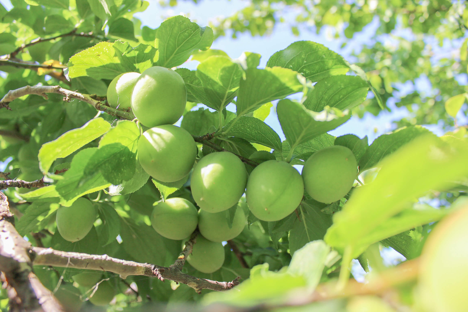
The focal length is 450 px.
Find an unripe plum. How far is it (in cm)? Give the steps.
Position in the image: (158, 97)
Endpoints: (149, 127), (167, 68)
Span in the image = √((167 − 149)² + (127 − 68)²) = 62 px
Real span ≈ 3.6 cm
Depth = focal length × real span ÷ span in the image = 450 × 3.6 ÷ 62 = 26.1 cm
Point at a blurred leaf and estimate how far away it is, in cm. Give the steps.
Position in the image: (309, 61)
Endpoints: (272, 55), (348, 66)
Span in the image = √((348 − 272)² + (66 − 55)²) = 77 px
Real span ≈ 4.7 cm
Depth = focal length × real span ÷ span in the image = 450 × 4.7 ÷ 77 = 27.5 cm
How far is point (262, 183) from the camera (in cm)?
24.6
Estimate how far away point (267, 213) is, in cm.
24.7
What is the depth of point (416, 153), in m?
0.15
